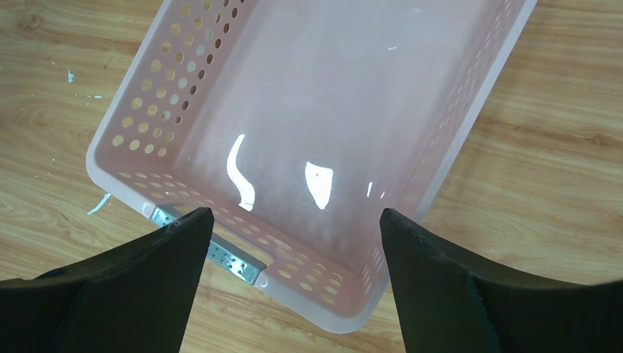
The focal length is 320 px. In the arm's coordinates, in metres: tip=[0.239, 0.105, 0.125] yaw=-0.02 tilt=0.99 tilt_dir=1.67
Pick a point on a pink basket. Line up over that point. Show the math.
Pink basket: at (294, 108)
Where the gripper would land: (326, 214)
Error right in the picture ≈ -0.027 m
Error up in the picture ≈ 0.090 m
Picture right, in the arm's axes = (cos(yaw), sin(yaw)) = (cos(-0.02), sin(-0.02)) = (1.000, -0.020)
Picture up, in the arm's axes = (-sin(yaw), cos(yaw)) = (0.020, 1.000)
Move = error right × picture right + error up × picture up = -0.027 × (1.000, -0.020) + 0.090 × (0.020, 1.000) = (-0.025, 0.091) m
New position = tip + move = (0.239, 0.105) + (-0.025, 0.091) = (0.214, 0.196) m
Distance to move = √((-0.025)² + 0.091²) = 0.094 m
Already lined up (within 0.02 m)? 0.094 ≥ 0.02, so no
